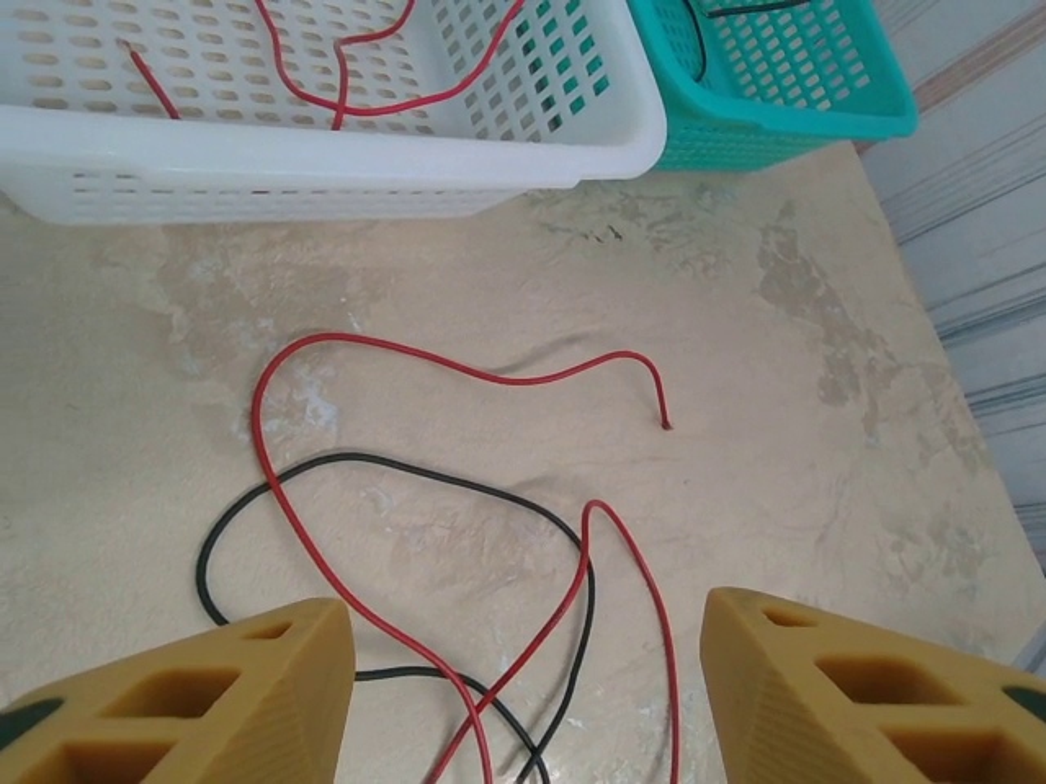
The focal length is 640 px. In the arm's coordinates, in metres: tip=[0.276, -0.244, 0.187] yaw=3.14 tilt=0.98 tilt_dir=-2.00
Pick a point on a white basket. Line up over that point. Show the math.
White basket: at (564, 110)
Spot straight below the gripper: (270, 640)
Gap right in the picture ≈ 0.078 m
Gap up in the picture ≈ 0.226 m
Picture right, in the arm's axes = (cos(yaw), sin(yaw)) = (cos(3.14), sin(3.14)) = (-1.000, 0.002)
Picture up, in the arm's axes = (-sin(yaw), cos(yaw)) = (-0.002, -1.000)
Move = gap right × picture right + gap up × picture up = 0.078 × (-1.000, 0.002) + 0.226 × (-0.002, -1.000) = (-0.078, -0.226) m
Goal = tip + move = (0.276, -0.244) + (-0.078, -0.226) = (0.198, -0.470) m
Distance to move = √((-0.078)² + (-0.226)²) = 0.239 m
Lined up to begin with (within 0.02 m)? 0.239 ≥ 0.02, so no
